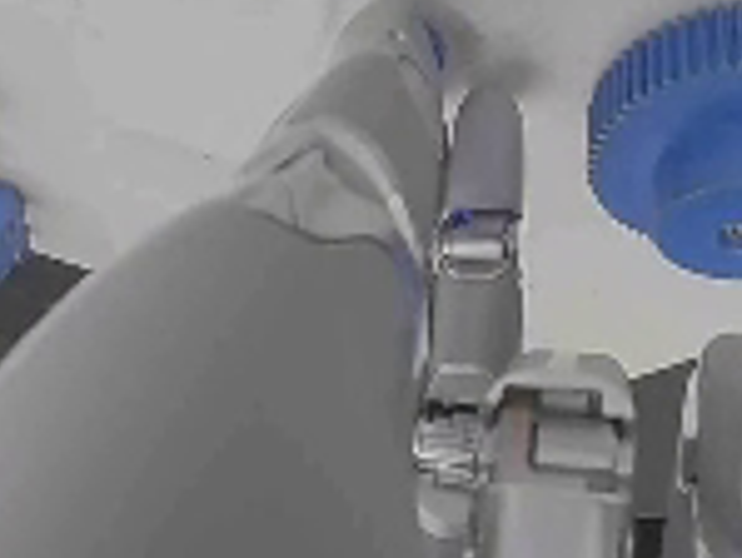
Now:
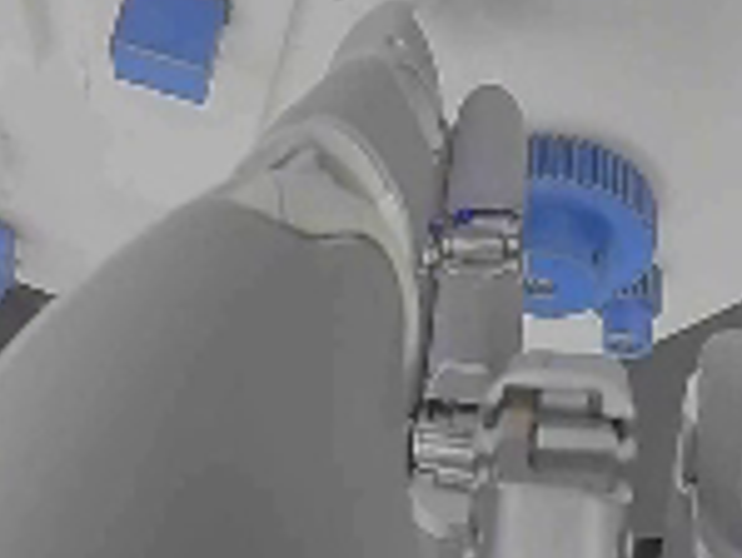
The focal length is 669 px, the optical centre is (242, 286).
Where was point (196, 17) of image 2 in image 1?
out of view
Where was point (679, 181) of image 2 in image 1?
out of view
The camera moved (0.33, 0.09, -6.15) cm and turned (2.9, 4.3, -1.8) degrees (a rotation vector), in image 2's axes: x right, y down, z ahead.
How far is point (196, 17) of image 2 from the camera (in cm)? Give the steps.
In image 1: out of view, so can't triangulate
Depth ≈ 13.5 cm
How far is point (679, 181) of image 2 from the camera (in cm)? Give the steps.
In image 1: out of view, so can't triangulate
Depth ≈ 15.1 cm
